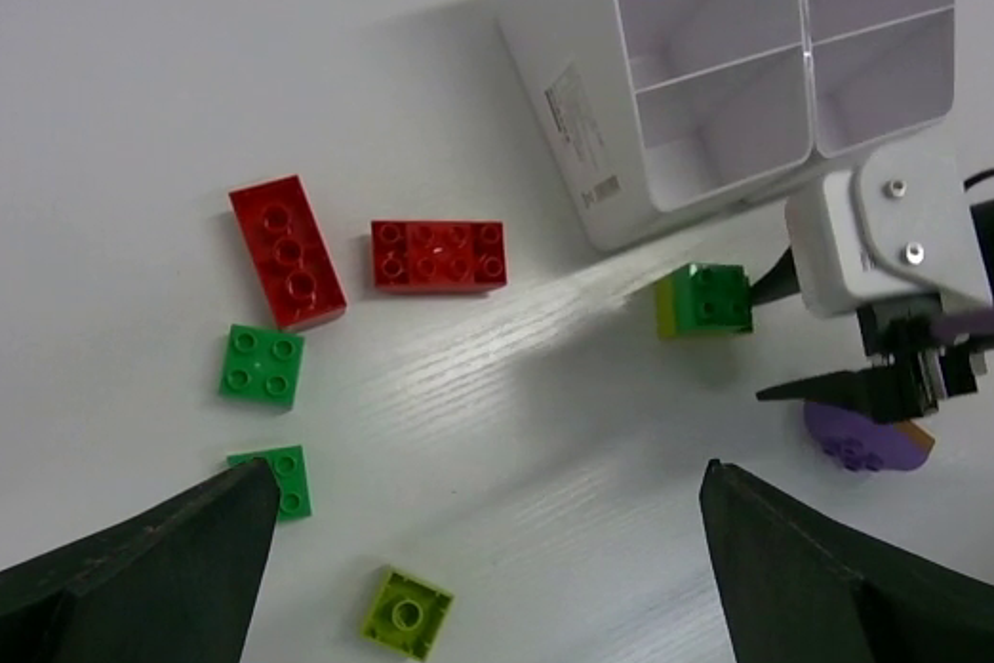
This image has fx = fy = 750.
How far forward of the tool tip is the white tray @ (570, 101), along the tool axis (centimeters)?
25 cm.
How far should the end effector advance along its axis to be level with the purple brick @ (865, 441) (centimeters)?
15 cm.
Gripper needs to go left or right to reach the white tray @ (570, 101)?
Right.
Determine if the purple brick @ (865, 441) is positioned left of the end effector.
No.
